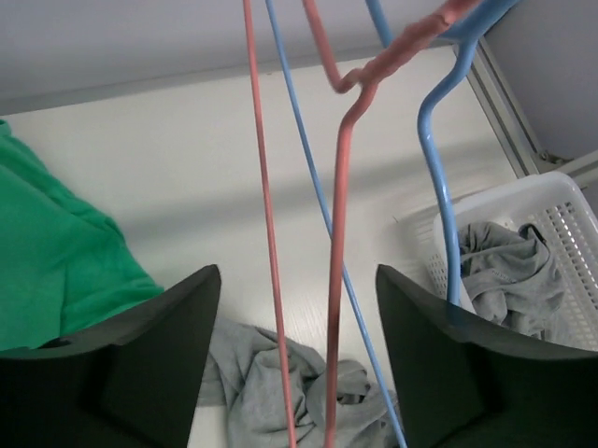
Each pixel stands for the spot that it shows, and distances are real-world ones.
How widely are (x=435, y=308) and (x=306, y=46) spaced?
0.600 meters

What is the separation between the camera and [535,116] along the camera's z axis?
67.1 centimetres

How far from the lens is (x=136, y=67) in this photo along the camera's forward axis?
0.518 meters

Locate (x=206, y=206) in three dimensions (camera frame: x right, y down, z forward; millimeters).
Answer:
(-130, -32, 505)

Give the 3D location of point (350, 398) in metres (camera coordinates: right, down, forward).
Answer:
(0.063, 0.215, 0.465)

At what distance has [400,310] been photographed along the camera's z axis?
0.373 feet

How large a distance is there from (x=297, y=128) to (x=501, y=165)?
0.373m

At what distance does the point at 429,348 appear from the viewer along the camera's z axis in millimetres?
88

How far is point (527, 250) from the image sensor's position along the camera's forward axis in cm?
47.1

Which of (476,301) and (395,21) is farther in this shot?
(395,21)

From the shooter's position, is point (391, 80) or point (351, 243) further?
point (391, 80)

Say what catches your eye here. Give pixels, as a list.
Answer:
- bare pink hanger (338, 215)
- bare blue hanger (436, 187)

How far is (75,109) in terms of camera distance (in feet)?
1.633

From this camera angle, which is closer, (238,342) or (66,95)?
(238,342)

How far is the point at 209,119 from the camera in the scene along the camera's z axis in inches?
21.29

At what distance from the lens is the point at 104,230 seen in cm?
44.5

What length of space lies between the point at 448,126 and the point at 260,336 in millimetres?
483

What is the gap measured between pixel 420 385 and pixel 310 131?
1.698ft
